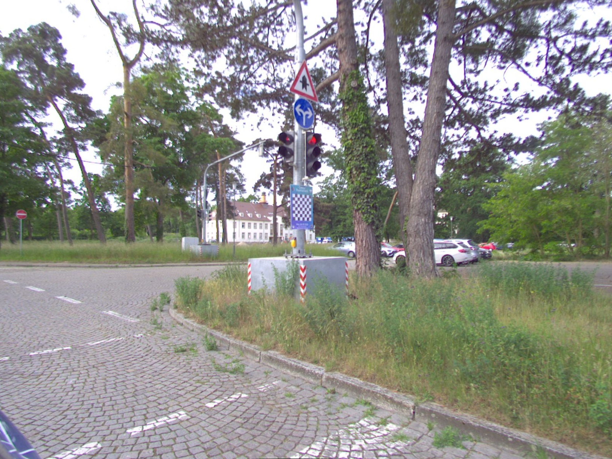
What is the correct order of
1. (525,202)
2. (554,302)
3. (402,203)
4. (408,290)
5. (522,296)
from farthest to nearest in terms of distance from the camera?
(525,202), (402,203), (522,296), (408,290), (554,302)

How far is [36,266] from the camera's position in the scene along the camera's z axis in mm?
22858

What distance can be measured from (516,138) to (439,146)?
4.95 metres

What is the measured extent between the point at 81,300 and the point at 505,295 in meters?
9.86

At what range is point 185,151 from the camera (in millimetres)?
38314

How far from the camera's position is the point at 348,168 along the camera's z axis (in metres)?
10.1

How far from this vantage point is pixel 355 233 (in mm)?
10117

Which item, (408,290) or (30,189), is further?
(30,189)

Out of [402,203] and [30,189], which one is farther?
[30,189]

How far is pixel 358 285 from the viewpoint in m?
8.90

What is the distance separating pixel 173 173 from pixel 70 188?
100 feet

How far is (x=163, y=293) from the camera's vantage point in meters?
11.0

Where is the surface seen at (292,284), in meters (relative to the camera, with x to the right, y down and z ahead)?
(-0.23, 0.91, 6.54)

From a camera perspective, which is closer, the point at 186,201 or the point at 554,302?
the point at 554,302

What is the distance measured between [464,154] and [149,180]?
1993 cm

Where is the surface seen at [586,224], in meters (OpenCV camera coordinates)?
(17.21, -0.31, 23.74)

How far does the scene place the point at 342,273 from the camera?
7410mm

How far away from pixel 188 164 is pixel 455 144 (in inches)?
1164

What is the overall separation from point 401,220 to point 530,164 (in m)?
18.8

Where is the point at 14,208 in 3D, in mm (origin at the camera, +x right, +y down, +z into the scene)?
(-22008, -1526, 28399)

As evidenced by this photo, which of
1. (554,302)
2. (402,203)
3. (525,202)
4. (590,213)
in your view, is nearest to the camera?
(554,302)

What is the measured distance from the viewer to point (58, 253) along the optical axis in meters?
24.4

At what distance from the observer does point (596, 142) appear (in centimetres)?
2727
